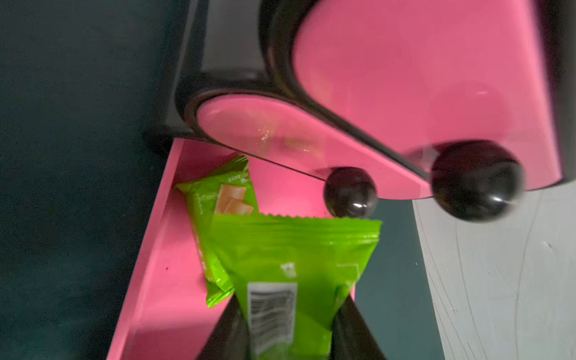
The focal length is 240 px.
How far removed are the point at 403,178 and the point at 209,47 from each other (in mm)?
113

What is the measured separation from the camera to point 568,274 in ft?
1.06

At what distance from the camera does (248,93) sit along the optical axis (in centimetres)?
7.6

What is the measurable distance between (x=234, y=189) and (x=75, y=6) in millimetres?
139

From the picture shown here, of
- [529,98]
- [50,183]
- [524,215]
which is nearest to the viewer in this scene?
[529,98]

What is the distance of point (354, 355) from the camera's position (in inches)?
2.71

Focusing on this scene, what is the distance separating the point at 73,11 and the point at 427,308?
1.714 ft

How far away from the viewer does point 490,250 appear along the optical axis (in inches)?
14.96

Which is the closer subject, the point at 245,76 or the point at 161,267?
the point at 245,76

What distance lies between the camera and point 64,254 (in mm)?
126

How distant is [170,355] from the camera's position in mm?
147

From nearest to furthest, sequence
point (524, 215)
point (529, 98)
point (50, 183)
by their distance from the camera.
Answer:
point (529, 98)
point (50, 183)
point (524, 215)

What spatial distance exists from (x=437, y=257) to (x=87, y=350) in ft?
1.58

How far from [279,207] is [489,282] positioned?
0.40m

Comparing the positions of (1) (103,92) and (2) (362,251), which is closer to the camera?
(2) (362,251)

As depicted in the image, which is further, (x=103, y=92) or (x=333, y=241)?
(x=103, y=92)

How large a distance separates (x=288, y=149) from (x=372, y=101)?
52mm

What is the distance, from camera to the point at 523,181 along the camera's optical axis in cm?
8.0

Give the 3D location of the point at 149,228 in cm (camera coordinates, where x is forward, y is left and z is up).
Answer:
(11.9, 6.7, -2.2)

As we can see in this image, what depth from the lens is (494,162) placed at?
7.9 cm

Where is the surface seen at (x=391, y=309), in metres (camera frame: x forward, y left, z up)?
(0.324, -0.136, -0.159)

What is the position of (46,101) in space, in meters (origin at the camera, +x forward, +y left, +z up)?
(0.125, 0.128, 0.039)

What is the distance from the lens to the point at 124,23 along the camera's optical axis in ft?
0.50
